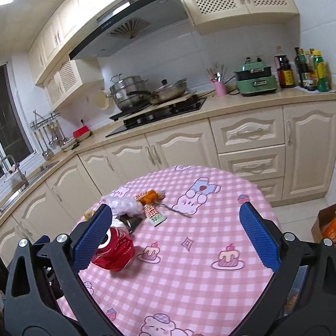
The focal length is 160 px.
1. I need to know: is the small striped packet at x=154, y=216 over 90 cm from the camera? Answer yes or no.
No.
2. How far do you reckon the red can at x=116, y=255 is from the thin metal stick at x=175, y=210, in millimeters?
I'd say 175 mm.
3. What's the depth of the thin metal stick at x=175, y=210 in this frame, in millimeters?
374 mm or so.
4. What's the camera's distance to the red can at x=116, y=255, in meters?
About 0.262 m from the camera.
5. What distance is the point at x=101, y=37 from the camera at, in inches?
It's roughly 30.5 in from the lens.
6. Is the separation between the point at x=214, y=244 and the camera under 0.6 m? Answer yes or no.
Yes.
